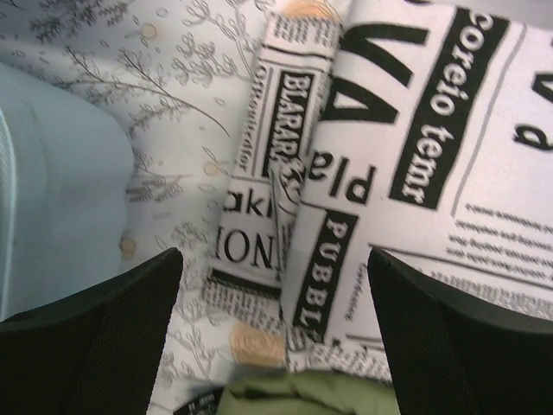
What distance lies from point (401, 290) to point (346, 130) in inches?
3.70

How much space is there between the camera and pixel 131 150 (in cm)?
21.1

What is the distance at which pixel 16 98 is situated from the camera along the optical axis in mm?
100

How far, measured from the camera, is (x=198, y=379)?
9.15 inches

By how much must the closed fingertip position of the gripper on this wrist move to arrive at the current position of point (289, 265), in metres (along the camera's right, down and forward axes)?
(0.008, 0.010, 0.036)

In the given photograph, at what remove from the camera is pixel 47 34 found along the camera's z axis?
20.1 cm

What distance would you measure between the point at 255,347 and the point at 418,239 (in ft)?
0.424

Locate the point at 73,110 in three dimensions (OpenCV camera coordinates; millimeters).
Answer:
(-83, -41, 137)

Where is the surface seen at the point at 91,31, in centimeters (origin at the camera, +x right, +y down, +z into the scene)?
(-11.2, -10.8, 20.2)

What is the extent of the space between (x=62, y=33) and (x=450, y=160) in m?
0.238

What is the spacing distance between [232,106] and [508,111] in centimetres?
15.8

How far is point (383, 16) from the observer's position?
6.63 inches

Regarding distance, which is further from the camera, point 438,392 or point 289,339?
point 289,339

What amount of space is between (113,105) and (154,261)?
13.0 centimetres

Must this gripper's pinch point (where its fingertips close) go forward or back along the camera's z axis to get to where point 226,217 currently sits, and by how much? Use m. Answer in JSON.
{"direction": "forward", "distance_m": 0.053}

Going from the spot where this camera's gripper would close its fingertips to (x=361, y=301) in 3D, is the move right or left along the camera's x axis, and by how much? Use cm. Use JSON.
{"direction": "right", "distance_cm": 4.7}

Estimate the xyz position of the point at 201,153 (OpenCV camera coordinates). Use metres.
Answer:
(-0.047, -0.036, 0.213)

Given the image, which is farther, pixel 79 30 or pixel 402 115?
pixel 79 30

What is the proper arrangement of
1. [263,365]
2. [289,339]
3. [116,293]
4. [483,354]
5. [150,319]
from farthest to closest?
1. [263,365]
2. [289,339]
3. [150,319]
4. [116,293]
5. [483,354]

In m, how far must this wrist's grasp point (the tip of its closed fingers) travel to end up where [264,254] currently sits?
0.053

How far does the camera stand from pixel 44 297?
11.6 cm

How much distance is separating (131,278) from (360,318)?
0.404 ft

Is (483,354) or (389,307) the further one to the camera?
(389,307)

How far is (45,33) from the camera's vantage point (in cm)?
20.1

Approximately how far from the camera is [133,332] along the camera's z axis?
0.101 m

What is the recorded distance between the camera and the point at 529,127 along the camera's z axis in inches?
7.40

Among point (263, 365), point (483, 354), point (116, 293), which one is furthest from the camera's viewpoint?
point (263, 365)
